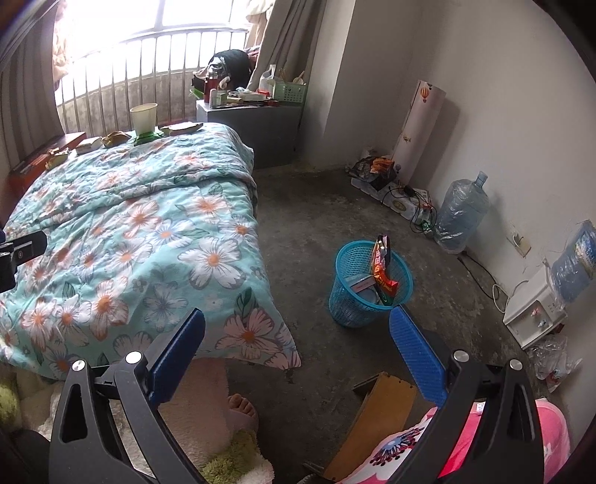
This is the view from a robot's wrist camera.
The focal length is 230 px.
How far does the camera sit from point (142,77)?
~1369 millimetres
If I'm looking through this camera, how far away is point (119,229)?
~248 millimetres
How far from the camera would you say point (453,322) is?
~788 millimetres
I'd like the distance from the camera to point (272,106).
~1095 millimetres
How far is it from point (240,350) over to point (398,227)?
~1168 millimetres
